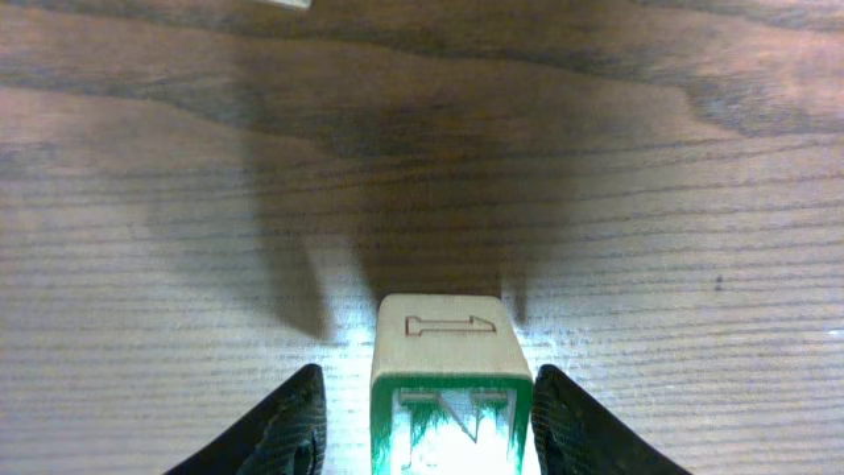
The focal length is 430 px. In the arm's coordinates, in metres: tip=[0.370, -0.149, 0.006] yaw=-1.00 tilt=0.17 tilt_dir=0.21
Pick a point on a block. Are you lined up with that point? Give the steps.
Block: at (452, 380)
Going straight down, the gripper lands at: (420, 390)
Error right in the picture ≈ 0.005 m
Error up in the picture ≈ 0.013 m
Picture right, in the arm's axes = (cos(yaw), sin(yaw)) = (cos(-1.00), sin(-1.00)) = (0.540, -0.841)
Picture up, in the arm's axes = (-sin(yaw), cos(yaw)) = (0.841, 0.540)
Move = error right * picture right + error up * picture up = 0.005 * (0.540, -0.841) + 0.013 * (0.841, 0.540) = (0.014, 0.003) m
Target = tip + move = (0.370, -0.149) + (0.014, 0.003) = (0.384, -0.146) m
Length of the move = sqrt(0.014^2 + 0.003^2) = 0.014 m
Lined up (within 0.02 m)? 0.014 < 0.02, so yes
